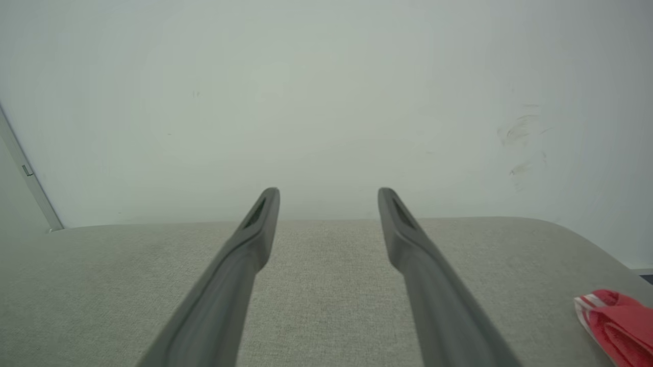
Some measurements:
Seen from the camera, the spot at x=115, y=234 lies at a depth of 49.7 cm.
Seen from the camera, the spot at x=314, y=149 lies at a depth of 61.5 cm.
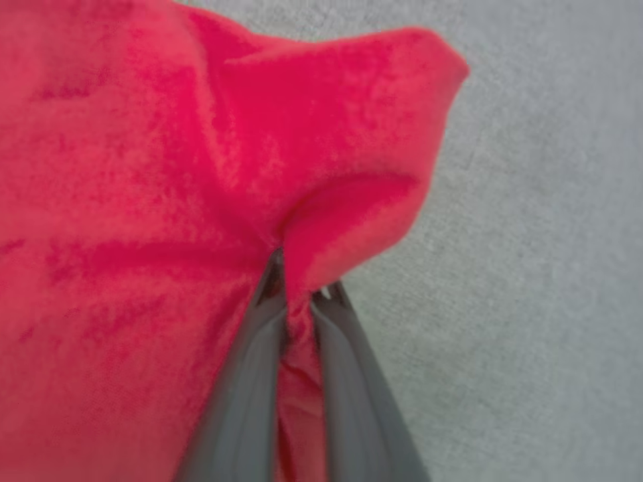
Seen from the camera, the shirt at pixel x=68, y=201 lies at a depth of 10.3 cm.
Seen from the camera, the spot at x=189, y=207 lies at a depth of 11.3 cm.
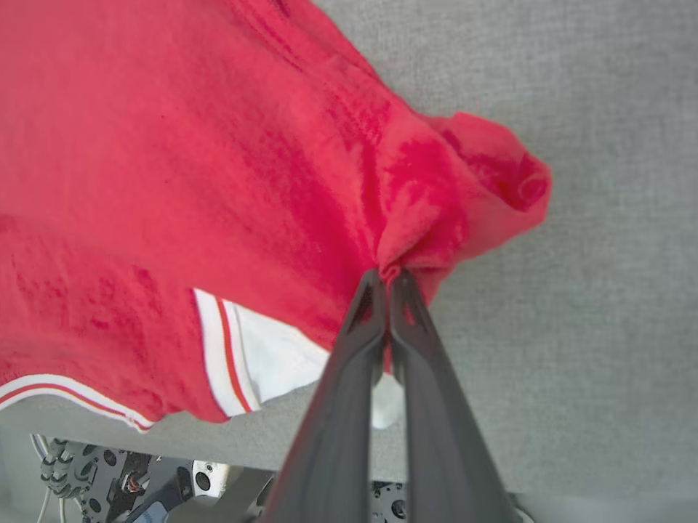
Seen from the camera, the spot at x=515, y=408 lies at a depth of 14.6 cm.
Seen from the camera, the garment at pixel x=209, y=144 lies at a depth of 15.6 cm.
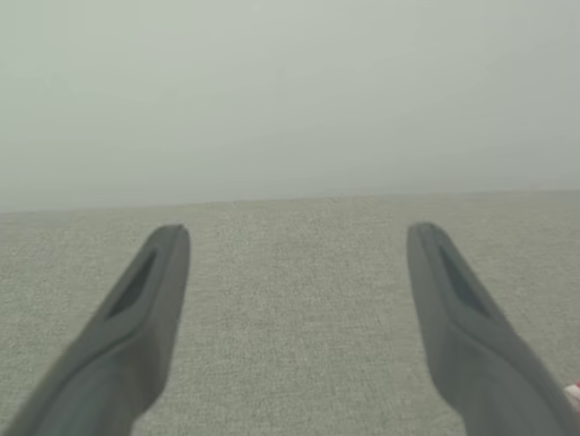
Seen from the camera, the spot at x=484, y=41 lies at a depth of 62.9 cm.
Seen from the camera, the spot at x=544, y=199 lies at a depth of 49.7 cm.
